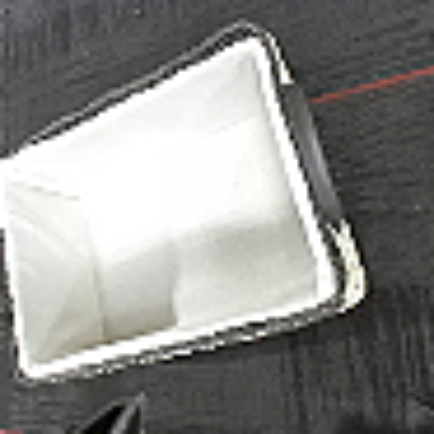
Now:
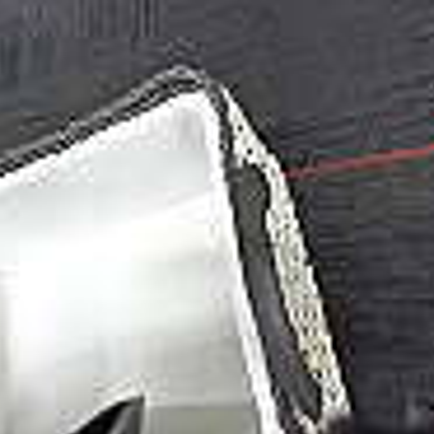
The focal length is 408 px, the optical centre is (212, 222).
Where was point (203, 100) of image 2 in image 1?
[256, 43]
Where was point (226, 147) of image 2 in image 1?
[275, 71]
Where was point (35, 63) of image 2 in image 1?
[85, 28]
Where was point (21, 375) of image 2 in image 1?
[107, 271]
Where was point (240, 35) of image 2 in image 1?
out of view
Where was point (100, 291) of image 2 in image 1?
[166, 202]
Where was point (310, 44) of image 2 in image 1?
out of view
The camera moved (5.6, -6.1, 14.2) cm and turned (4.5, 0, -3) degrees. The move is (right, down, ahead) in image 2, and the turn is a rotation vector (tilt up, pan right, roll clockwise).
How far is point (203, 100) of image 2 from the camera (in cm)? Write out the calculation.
Same point in image 1: (256, 43)
Lens distortion: small
Without the rotation = (256, 43) rotated by (-4.5, 0, 3) degrees = (263, 82)
Parallax in x = 263 - 203 = 60 px
Pixels from centre = 263 - 212 = 51 px
Depth = (focal length · move right - pixels from centre · move ahead) / parallax = (408 · 5.6 - 51 · 14.2) / 60 = (2284.8 - 724.2) / 60 = 1560.6 / 60 = 26.0 cm
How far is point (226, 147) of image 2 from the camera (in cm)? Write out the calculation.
Same point in image 1: (275, 71)
Lens distortion: small
Without the rotation = (275, 71) rotated by (-4.5, 0, 3) degrees = (280, 110)
Parallax in x = 280 - 226 = 54 px
Pixels from centre = 280 - 212 = 68 px
Depth = (focal length · move right - pixels from centre · move ahead) / parallax = (408 · 5.6 - 68 · 14.2) / 54 = (2284.8 - 965.6) / 54 = 1319.2 / 54 = 24.4 cm
